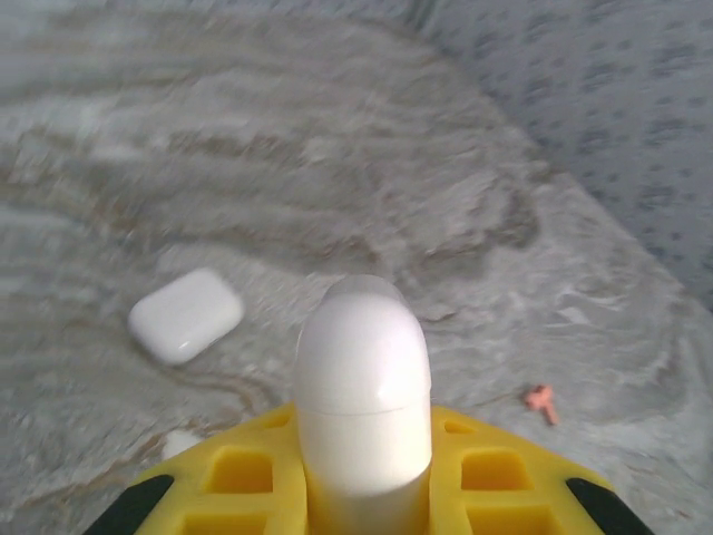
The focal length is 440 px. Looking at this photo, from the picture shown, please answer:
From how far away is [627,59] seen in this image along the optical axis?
573mm

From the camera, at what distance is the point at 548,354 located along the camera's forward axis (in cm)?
37.7

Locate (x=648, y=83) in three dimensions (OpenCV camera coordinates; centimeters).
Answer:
(37.5, -24.2, 56.4)

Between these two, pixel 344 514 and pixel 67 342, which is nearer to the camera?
pixel 344 514

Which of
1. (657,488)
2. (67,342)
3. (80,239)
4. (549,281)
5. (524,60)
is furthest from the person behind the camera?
(524,60)

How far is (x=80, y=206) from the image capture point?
28.4 centimetres

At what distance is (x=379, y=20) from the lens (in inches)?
26.16

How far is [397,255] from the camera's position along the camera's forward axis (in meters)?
0.374

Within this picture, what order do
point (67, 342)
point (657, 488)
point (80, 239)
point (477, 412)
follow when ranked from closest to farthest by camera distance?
1. point (67, 342)
2. point (80, 239)
3. point (477, 412)
4. point (657, 488)

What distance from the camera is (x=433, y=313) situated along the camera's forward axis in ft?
1.155

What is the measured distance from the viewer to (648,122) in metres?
0.578

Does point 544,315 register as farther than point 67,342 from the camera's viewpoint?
Yes

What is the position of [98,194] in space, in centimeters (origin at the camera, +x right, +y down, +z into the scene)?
(-17.9, -5.0, 29.4)

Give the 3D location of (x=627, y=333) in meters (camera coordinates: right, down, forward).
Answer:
(0.271, 0.067, 0.442)

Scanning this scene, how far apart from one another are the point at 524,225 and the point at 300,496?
1.546 feet

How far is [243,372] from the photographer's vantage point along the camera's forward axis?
263 mm

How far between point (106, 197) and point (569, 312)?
1.338 ft

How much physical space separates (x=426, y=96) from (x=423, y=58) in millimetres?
112

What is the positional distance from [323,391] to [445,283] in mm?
326

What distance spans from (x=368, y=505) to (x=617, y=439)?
37.1cm

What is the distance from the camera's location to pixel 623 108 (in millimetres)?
593

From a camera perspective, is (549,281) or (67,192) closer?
(67,192)

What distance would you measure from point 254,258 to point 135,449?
14.3 centimetres
